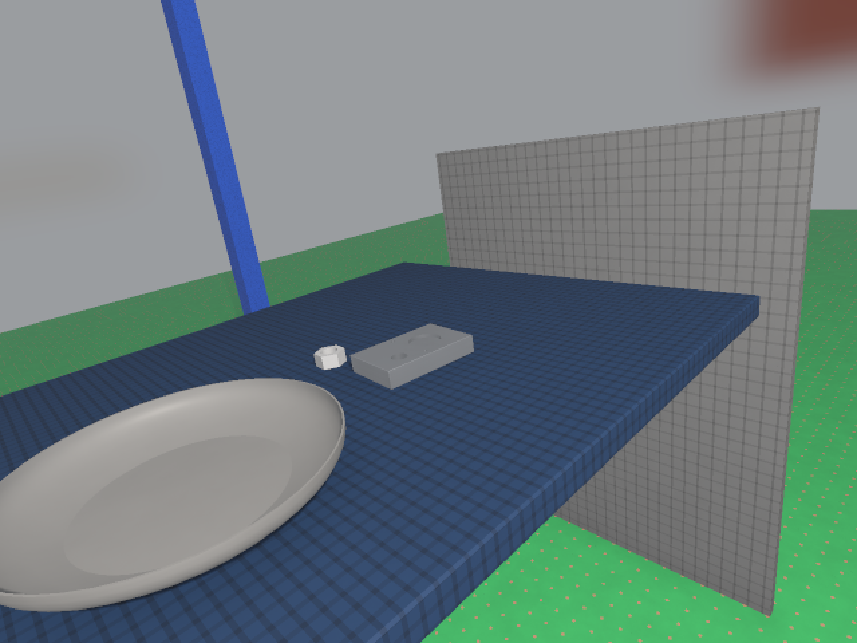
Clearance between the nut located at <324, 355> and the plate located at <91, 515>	9.9 centimetres
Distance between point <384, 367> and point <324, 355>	10.4 centimetres
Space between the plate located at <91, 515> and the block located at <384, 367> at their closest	8.0 centimetres
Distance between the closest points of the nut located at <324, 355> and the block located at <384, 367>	2.8 centimetres
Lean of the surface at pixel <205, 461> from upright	90 degrees
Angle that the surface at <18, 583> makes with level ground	25 degrees
